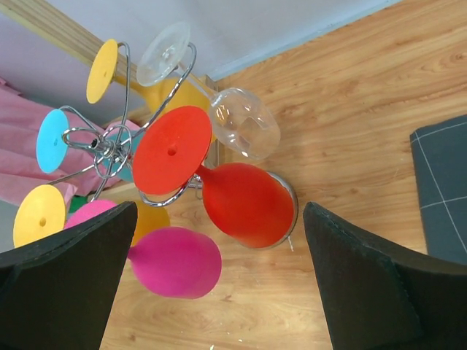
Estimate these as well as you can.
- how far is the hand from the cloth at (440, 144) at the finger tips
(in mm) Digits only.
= 385
